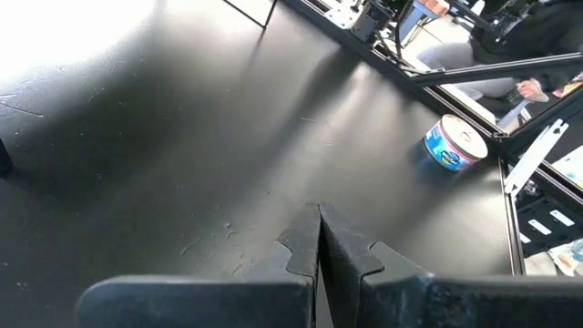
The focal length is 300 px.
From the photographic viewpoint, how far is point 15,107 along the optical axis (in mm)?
234

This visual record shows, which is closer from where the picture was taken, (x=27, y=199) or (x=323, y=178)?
(x=27, y=199)

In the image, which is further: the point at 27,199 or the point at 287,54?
the point at 287,54

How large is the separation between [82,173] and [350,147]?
0.285 m

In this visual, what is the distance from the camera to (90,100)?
0.870 ft

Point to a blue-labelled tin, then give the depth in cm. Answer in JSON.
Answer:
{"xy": [455, 144], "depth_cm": 42.7}

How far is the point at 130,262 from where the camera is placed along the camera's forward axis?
20.3 cm

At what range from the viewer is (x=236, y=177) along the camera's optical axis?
281 millimetres

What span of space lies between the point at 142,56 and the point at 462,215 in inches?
17.45

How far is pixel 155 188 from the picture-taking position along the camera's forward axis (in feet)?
0.793

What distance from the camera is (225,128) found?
1.026ft

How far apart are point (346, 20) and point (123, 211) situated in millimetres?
550

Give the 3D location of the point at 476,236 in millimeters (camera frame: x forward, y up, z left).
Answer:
(382, -91, -240)

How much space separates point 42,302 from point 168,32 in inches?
12.45

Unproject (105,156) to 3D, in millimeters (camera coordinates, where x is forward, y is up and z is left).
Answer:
(240, 9, 154)

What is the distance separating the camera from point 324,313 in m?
0.238

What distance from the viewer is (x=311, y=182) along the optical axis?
0.318 meters

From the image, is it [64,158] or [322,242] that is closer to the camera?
[322,242]
